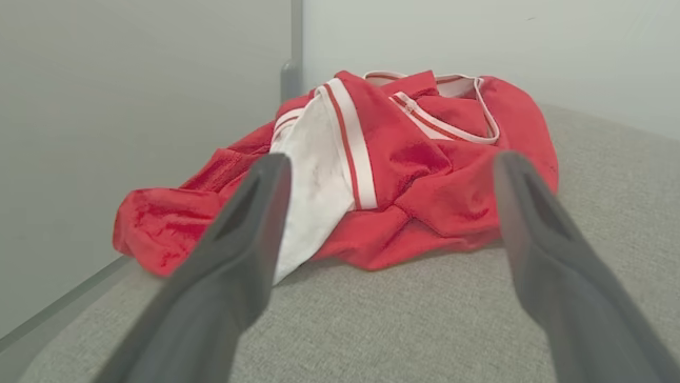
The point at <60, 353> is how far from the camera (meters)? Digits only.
0.323

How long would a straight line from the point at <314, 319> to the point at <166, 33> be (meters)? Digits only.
0.518

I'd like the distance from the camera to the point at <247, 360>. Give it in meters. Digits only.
0.283

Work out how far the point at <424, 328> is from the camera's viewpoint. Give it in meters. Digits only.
0.283

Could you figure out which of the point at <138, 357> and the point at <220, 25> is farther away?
point at <220, 25>

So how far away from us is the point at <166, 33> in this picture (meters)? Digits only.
0.681

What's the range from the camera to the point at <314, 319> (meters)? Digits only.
0.296

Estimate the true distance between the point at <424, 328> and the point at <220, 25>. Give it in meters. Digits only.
0.600

